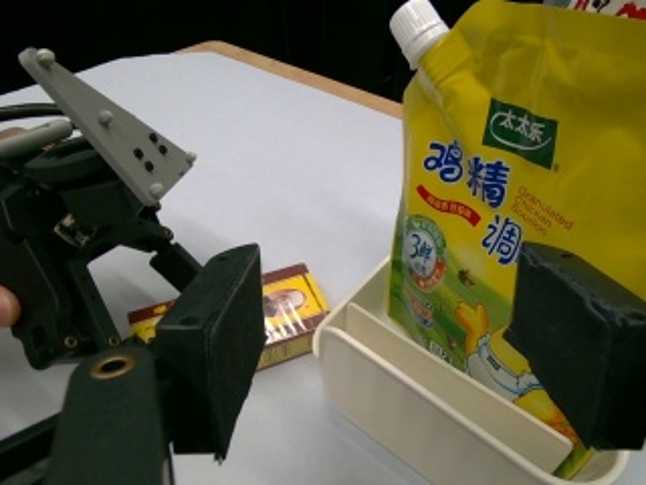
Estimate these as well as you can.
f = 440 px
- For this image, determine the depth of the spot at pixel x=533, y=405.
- About 8 in
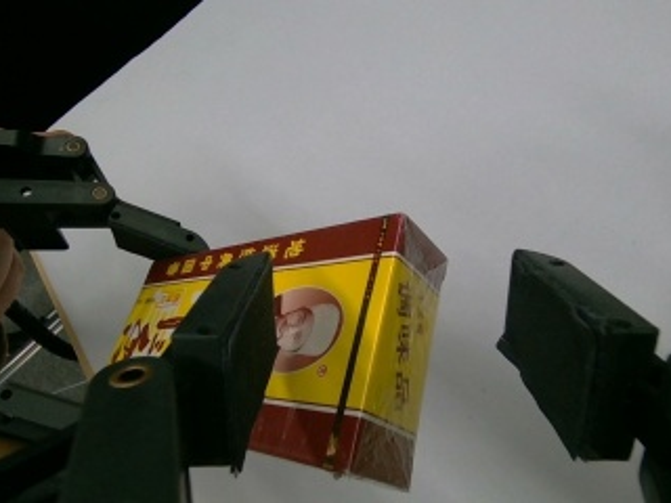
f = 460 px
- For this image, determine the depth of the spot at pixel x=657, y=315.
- About 8 in
